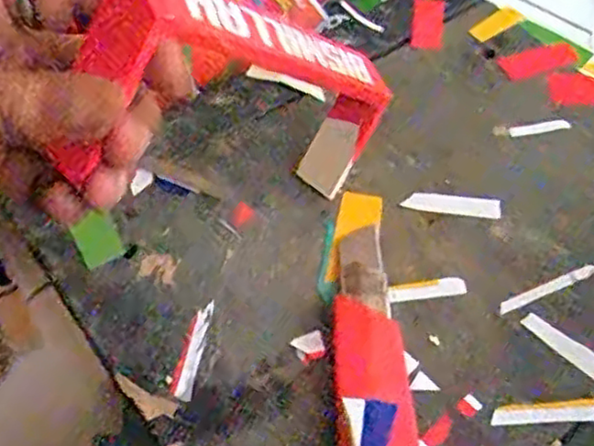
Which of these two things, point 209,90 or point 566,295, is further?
point 209,90

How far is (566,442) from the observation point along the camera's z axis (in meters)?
0.253

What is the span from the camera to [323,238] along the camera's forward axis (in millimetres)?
320

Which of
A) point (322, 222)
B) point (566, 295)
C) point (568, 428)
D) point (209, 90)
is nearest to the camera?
point (568, 428)

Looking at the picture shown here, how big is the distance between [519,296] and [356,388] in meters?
0.084

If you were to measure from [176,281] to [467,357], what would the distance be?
0.126m

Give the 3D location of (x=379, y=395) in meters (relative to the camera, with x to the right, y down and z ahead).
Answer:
(0.031, 0.065, 0.262)

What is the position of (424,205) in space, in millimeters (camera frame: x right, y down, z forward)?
(59, -8, 326)

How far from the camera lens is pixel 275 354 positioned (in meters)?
0.282

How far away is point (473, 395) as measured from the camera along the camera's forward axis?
0.876 feet

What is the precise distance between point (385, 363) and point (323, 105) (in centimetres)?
15.2

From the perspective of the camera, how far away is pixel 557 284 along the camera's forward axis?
296 mm

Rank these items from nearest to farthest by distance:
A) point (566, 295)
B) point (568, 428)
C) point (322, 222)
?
point (568, 428) → point (566, 295) → point (322, 222)

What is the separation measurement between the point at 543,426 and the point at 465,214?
106 mm

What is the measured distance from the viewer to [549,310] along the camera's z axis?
28.7cm

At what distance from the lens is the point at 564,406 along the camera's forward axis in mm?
262

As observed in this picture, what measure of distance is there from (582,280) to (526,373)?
2.06 inches

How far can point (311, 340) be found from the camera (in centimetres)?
28.3

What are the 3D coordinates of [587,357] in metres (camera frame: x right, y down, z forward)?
(0.117, 0.054, 0.275)

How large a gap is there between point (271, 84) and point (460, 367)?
183 millimetres

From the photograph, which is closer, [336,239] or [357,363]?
[357,363]

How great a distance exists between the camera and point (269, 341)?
0.936 feet

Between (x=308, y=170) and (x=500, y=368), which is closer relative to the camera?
(x=500, y=368)
